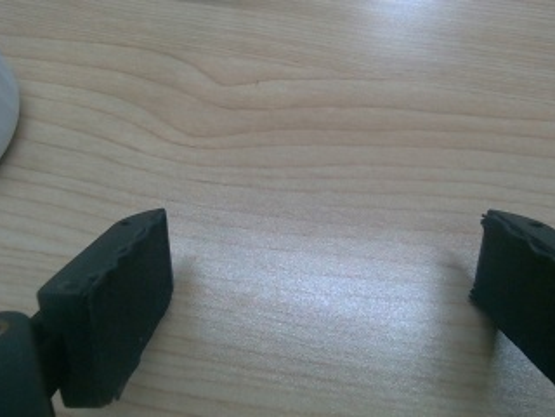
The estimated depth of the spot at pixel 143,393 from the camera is 9 centimetres.
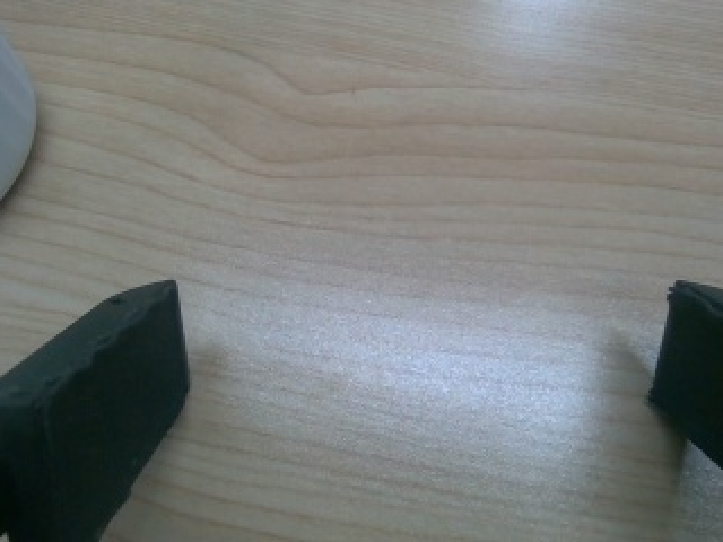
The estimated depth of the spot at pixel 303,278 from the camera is 11 centimetres.
